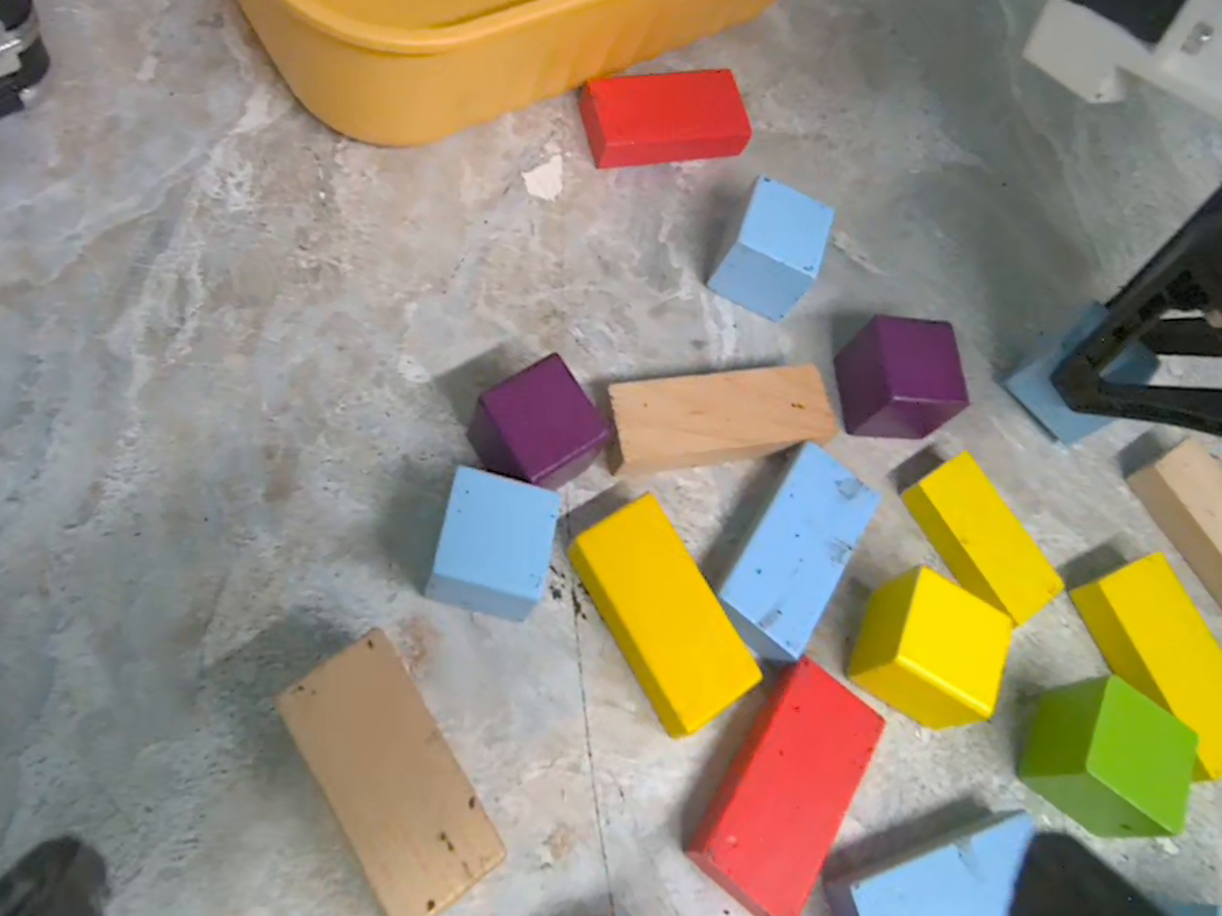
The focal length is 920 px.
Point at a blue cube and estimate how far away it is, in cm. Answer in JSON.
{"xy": [784, 230], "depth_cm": 31.0}
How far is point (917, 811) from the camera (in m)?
0.269
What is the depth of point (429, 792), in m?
0.216
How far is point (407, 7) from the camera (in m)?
0.350
